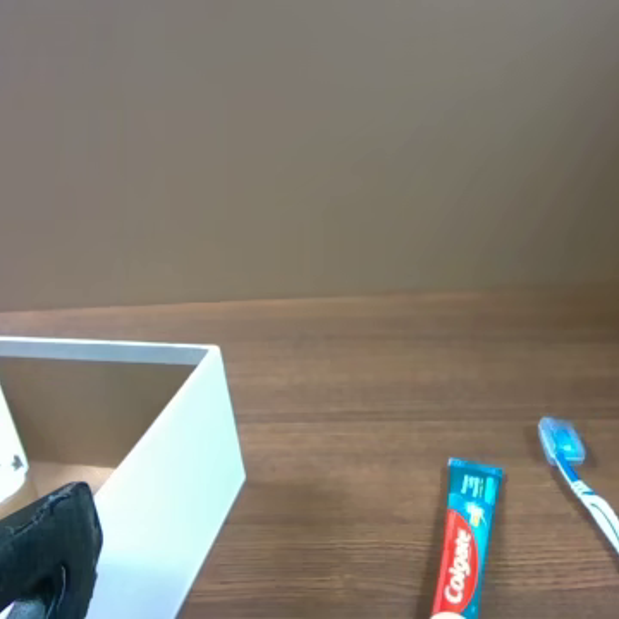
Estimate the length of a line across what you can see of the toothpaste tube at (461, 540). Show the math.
Physical size ≈ 2.3 cm
Opposite edges: (444, 538), (486, 543)
Size in pixels = √((486 - 444)² + (543 - 538)²) = 42 px
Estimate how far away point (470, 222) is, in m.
0.600
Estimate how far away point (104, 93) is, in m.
0.529
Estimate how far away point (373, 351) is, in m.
0.515
